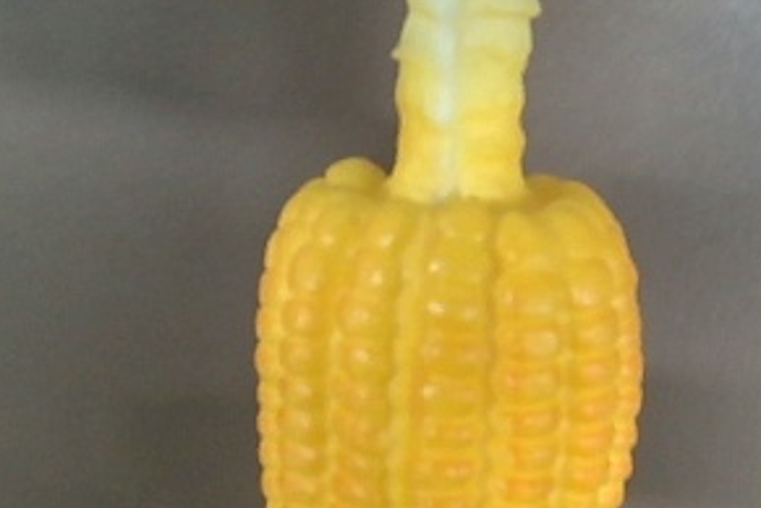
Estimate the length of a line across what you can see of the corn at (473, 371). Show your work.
Physical span: about 4.7 cm
Endpoints: (260, 371), (639, 371)
Span in pixels = 639 - 260 = 379 px
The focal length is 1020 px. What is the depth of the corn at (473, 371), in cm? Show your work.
Distance = focal length * physical span / span in pixels = 1020 * 4.7 / 379 = 12.6 cm
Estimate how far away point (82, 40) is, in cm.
18.5
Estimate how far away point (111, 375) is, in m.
0.200
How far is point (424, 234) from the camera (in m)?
0.122
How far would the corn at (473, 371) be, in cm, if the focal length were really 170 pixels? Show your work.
Distance = focal length * physical span / span in pixels = 170 * 4.7 / 379 = 2.1 cm
